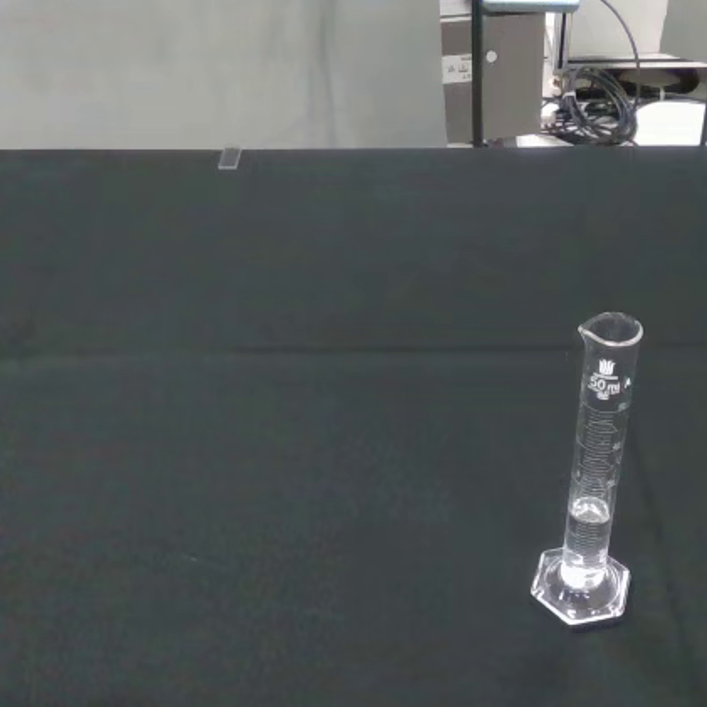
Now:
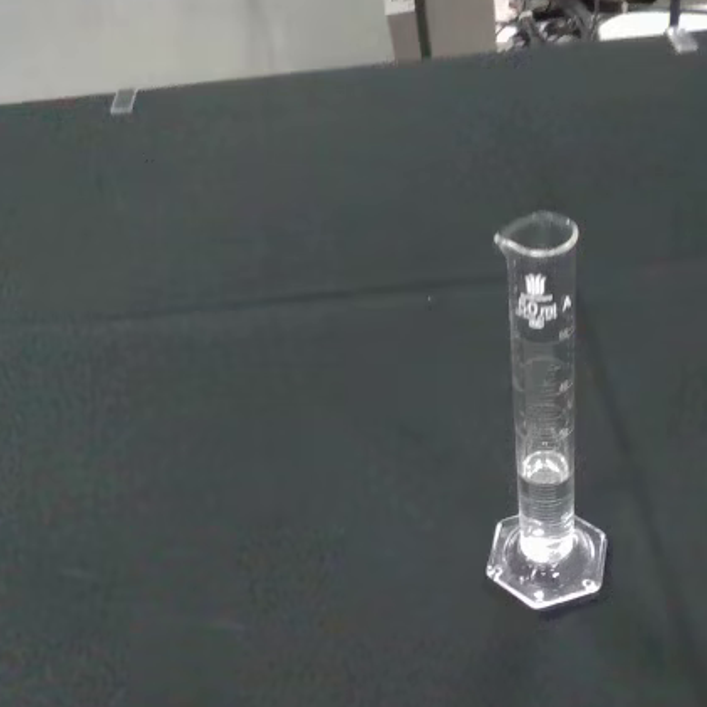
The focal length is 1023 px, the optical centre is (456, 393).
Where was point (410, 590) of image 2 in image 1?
[468, 600]
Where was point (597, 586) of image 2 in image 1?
[619, 612]
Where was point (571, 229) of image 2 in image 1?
[638, 328]
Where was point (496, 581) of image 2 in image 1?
[538, 599]
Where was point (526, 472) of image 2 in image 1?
[575, 512]
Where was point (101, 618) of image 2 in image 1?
[216, 598]
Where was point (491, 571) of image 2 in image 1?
[534, 591]
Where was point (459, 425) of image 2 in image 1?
[512, 470]
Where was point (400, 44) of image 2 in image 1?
[453, 112]
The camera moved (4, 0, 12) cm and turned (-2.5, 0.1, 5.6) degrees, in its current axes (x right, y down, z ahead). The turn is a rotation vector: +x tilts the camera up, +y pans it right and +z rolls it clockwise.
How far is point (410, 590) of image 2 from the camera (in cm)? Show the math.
Match in image 1: (468, 600)
Lens distortion: small
Without the rotation = (468, 600) rotated by (2.5, -0.1, -5.6) degrees = (484, 552)
Shift in x = 484 - 410 = 74 px
Pixels from centre = 484 - 456 = 28 px
Depth = (focal length * move right - pixels from centre * move ahead) / shift = (1023 * 4 - 28 * 12) / 74 = (4092 - 336) / 74 = 3756 / 74 = 50.8 cm
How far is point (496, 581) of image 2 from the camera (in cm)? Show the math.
Match in image 1: (538, 599)
Lens distortion: small
Without the rotation = (538, 599) rotated by (2.5, -0.1, -5.6) degrees = (553, 544)
Shift in x = 553 - 496 = 57 px
Pixels from centre = 553 - 456 = 97 px
Depth = (focal length * move right - pixels from centre * move ahead) / shift = (1023 * 4 - 97 * 12) / 57 = (4092 - 1164) / 57 = 2928 / 57 = 51.4 cm
